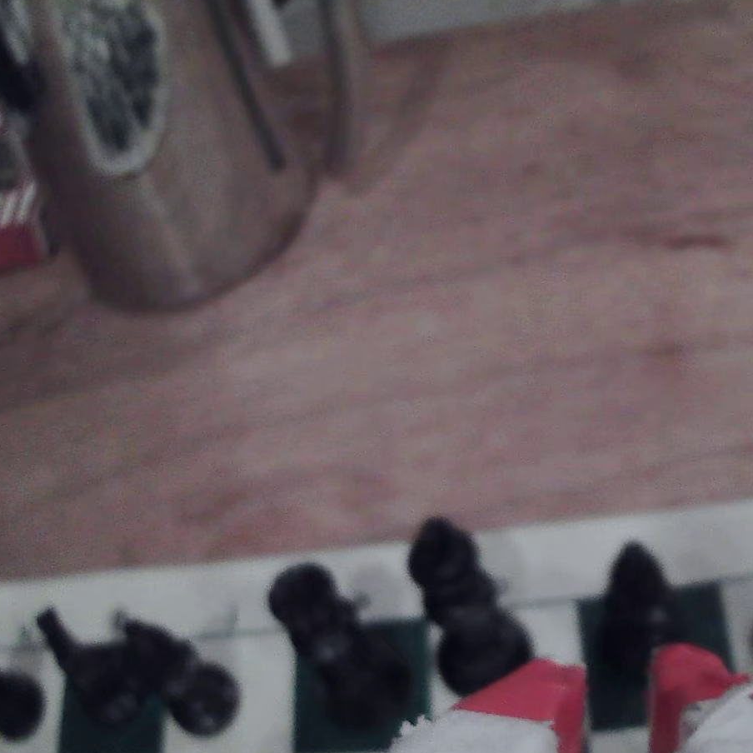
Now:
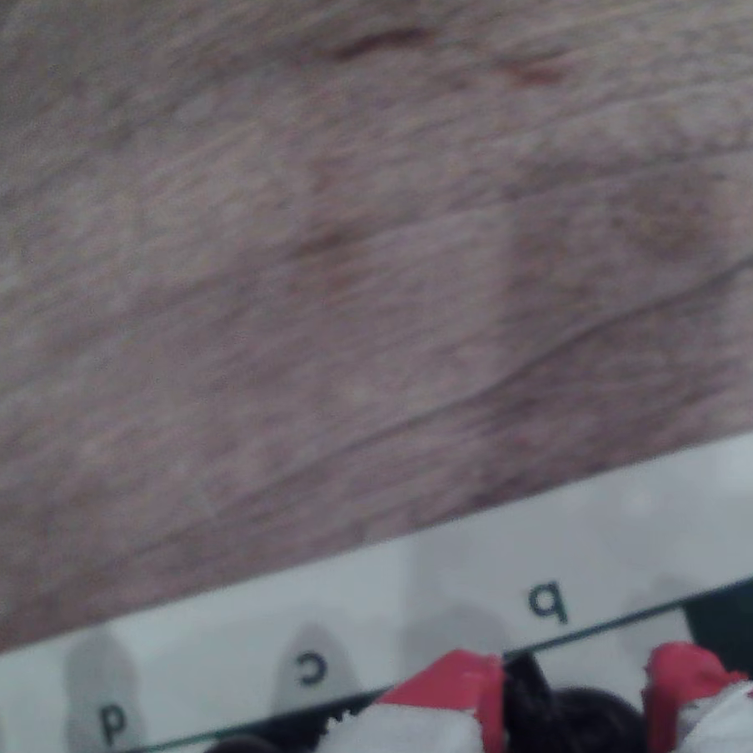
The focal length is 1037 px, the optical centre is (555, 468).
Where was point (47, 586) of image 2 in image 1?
[454, 509]
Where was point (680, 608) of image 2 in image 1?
out of view
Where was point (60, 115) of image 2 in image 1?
[465, 235]
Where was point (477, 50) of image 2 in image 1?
out of view
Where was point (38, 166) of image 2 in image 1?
[450, 263]
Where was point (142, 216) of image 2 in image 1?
[538, 312]
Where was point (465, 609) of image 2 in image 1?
[737, 548]
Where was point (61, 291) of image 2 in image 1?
[475, 344]
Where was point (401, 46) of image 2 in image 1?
[712, 247]
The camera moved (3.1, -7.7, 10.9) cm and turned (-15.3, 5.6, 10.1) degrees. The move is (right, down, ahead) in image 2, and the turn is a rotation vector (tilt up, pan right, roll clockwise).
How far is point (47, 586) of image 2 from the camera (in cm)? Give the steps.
In image 1: (454, 509)
Lens distortion: too large to triangulate
Depth ≈ 16.2 cm
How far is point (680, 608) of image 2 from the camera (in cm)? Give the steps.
In image 1: out of view, so can't triangulate
Depth ≈ 14.9 cm
